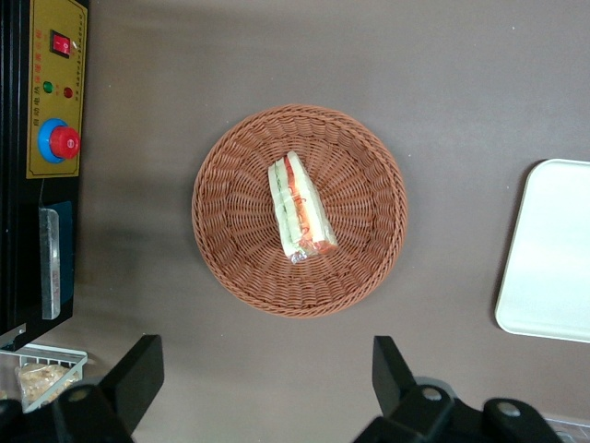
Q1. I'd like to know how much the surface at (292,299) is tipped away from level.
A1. 54 deg

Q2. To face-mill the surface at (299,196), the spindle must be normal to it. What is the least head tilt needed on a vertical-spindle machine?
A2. 41 deg

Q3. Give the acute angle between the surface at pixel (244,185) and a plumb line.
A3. 88 deg

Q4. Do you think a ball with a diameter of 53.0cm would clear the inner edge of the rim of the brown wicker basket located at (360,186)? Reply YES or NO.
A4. NO

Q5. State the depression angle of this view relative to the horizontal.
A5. 78 deg

